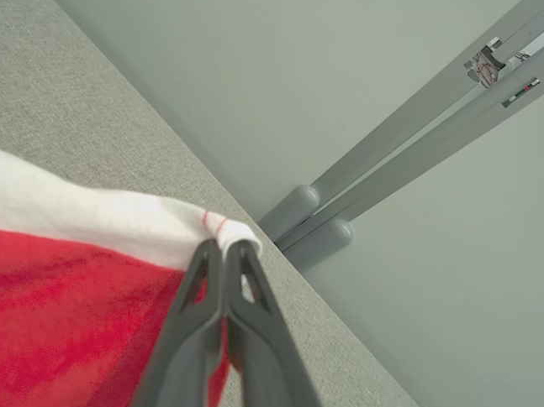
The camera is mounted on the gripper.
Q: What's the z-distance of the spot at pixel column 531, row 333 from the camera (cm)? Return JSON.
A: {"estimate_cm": 54.5}
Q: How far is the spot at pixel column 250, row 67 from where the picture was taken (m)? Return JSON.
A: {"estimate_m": 0.546}
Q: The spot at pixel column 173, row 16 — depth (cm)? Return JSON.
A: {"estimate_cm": 55.9}
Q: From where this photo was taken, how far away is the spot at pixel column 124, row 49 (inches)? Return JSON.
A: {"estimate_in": 24.5}
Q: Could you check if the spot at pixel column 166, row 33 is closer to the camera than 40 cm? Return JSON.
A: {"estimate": false}
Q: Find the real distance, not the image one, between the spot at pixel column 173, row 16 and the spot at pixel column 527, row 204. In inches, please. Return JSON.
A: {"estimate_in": 19.1}
